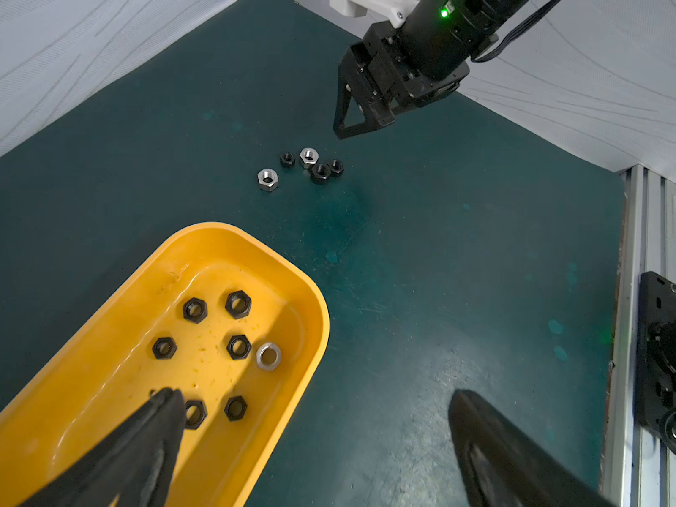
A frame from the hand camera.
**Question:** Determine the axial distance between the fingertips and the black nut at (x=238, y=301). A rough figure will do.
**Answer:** Approx. 18 centimeters

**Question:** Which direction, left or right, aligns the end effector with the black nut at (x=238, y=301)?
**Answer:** Left

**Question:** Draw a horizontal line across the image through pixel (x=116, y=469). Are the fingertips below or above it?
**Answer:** Above

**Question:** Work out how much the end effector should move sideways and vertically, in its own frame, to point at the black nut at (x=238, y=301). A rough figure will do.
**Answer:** 8 centimeters to the left, 9 centimeters down

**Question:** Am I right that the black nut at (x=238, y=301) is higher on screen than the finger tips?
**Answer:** Yes

